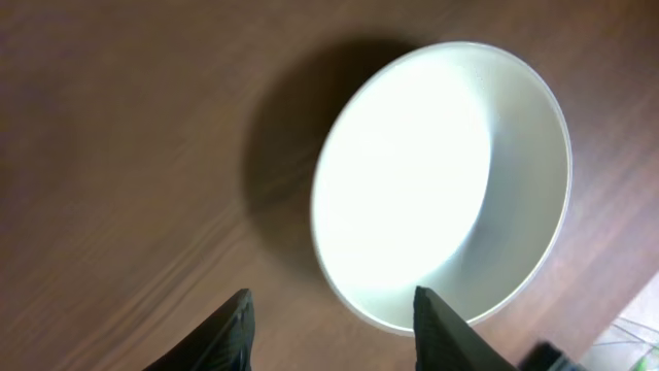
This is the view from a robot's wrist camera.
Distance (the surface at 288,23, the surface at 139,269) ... 19.8 cm.
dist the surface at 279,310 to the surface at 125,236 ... 12.4 cm.
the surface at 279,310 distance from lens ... 26.2 cm.
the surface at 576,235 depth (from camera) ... 33.2 cm.
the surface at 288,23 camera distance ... 22.6 cm.
